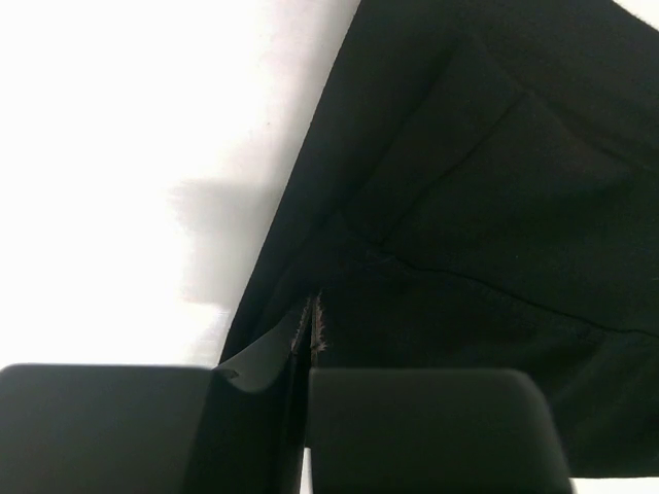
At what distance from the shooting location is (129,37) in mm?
109

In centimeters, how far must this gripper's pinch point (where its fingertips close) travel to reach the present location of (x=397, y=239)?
3.8

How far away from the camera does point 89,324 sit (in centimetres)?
14.0

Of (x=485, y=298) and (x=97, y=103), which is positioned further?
(x=485, y=298)

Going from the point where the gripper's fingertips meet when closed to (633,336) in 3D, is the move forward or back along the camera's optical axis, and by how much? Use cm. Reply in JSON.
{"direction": "forward", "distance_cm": 3.2}

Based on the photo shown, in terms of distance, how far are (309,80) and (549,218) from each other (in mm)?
105

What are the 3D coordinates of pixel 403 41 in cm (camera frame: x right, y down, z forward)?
(2.2, -6.3, 12.2)

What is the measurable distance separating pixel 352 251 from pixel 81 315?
97 millimetres

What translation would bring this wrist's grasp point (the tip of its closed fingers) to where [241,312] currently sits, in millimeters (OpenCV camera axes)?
(-26, 6, -3)

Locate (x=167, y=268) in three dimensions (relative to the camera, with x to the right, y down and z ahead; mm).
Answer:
(-55, 6, 137)

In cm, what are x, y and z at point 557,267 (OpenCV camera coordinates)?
(9.4, 0.7, 16.6)

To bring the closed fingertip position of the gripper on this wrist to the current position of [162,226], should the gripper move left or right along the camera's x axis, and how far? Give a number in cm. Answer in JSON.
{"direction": "left", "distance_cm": 4.8}

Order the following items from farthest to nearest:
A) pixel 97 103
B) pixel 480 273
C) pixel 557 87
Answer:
pixel 480 273, pixel 557 87, pixel 97 103

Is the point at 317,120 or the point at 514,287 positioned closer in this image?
the point at 317,120

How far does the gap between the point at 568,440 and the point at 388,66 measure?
197mm

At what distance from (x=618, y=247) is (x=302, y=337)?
14.2 centimetres

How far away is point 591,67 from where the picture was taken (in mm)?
135

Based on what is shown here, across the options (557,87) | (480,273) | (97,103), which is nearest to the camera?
(97,103)

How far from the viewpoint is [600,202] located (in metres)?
0.156

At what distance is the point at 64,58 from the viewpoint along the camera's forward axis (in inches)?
4.27

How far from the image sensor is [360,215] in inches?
5.66

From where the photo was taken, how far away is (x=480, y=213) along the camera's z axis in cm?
14.9

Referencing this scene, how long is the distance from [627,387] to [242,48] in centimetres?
22.0

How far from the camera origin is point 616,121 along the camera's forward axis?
144 mm

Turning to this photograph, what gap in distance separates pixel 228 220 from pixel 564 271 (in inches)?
5.36

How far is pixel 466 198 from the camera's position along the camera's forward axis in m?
0.146
